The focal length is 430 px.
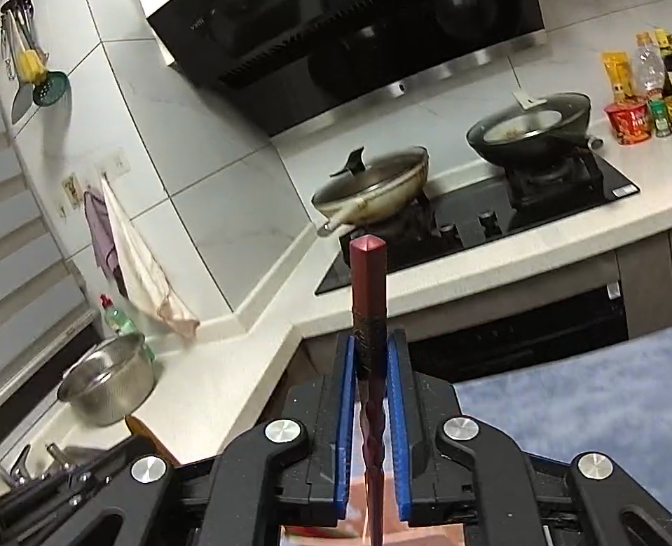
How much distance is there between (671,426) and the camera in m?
0.333

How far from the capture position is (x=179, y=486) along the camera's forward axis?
7.1 cm

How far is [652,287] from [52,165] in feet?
4.724

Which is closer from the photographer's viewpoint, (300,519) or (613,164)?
(300,519)

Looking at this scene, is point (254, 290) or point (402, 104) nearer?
point (254, 290)

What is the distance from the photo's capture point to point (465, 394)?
1.907 ft

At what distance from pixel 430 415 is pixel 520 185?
0.998m

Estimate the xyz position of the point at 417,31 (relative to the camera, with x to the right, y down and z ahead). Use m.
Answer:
(0.203, -0.623, 0.988)

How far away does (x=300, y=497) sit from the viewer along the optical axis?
69 mm

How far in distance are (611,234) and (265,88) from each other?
957 mm

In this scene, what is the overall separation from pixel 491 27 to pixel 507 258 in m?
0.653

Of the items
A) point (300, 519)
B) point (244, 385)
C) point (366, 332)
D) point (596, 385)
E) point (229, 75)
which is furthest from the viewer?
point (229, 75)

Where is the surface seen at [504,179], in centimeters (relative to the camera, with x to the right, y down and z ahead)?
(46.2, -25.6, 111.5)

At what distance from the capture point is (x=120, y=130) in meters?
0.846

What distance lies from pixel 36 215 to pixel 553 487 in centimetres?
131.7

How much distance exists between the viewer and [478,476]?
0.066 metres

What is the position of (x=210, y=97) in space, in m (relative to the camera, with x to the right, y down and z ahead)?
(-0.359, -0.482, 1.109)

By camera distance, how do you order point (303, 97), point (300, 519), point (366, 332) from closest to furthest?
point (300, 519) < point (366, 332) < point (303, 97)

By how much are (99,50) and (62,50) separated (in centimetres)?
14.3

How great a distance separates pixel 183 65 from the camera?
96.8 cm

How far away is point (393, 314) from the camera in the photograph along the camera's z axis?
0.854 m

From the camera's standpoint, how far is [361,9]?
0.890 metres

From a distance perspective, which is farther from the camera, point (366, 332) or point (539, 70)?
point (539, 70)
